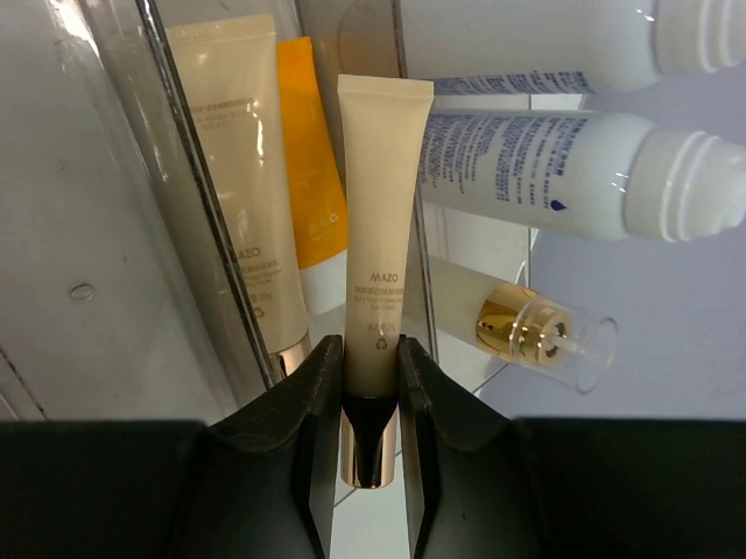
The gold-capped vial is placed, relative to the gold cap seen at [368, 448], to the right in this shot.
toward the gold-capped vial, the camera-relative depth direction for the gold cap seen at [368, 448]: farther
In this picture, the gold-capped vial is positioned, with respect to the orange white-capped tube, to the right.
